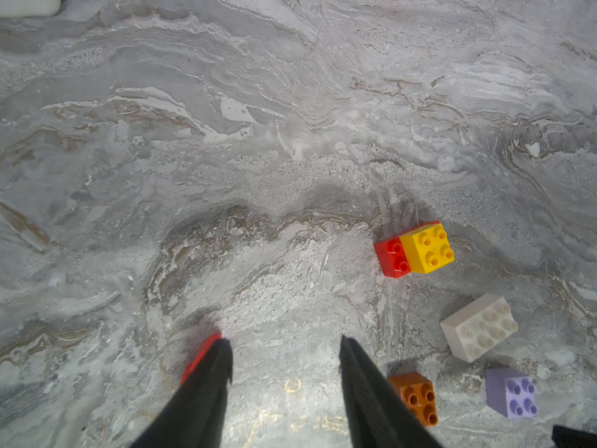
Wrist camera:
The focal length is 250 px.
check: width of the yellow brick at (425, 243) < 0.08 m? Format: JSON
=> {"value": true}
